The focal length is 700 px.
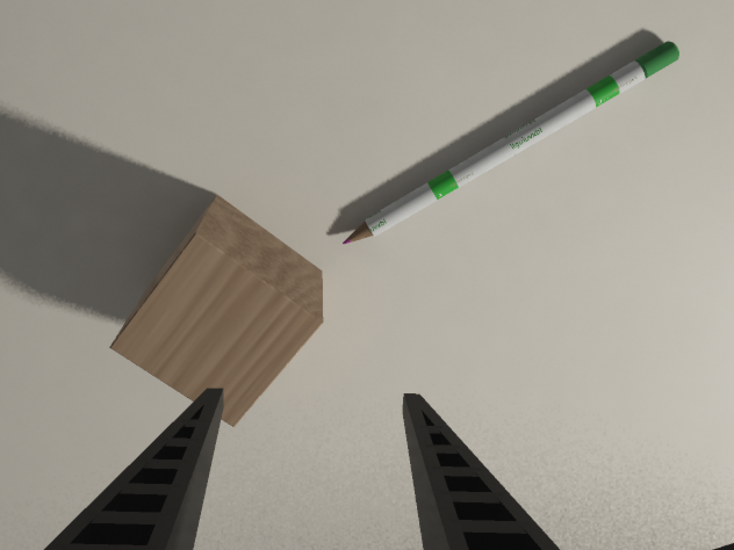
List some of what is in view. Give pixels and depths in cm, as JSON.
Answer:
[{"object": "cube", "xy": [224, 311], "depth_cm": 23.0}, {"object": "pen", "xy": [518, 140], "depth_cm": 26.1}]

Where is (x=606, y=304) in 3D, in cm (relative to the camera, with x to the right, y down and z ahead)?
(9.9, 1.2, 29.5)

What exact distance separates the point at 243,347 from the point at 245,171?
0.072 m

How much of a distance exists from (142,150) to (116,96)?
0.021 metres

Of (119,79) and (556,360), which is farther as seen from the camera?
(556,360)

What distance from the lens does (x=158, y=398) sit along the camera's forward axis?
29.8cm

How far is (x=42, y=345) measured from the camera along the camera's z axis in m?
0.285

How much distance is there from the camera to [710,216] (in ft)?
0.934

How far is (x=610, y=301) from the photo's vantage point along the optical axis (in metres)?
0.295

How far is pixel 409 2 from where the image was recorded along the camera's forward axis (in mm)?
249

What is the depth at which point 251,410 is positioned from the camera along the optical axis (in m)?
0.302

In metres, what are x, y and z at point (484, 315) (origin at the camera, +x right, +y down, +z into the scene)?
(0.049, 0.017, 0.294)

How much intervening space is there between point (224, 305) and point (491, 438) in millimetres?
148

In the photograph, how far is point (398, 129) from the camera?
264 millimetres

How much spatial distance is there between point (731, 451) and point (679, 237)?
11.0 centimetres

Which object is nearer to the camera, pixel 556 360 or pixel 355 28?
pixel 355 28

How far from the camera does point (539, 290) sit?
29.1cm
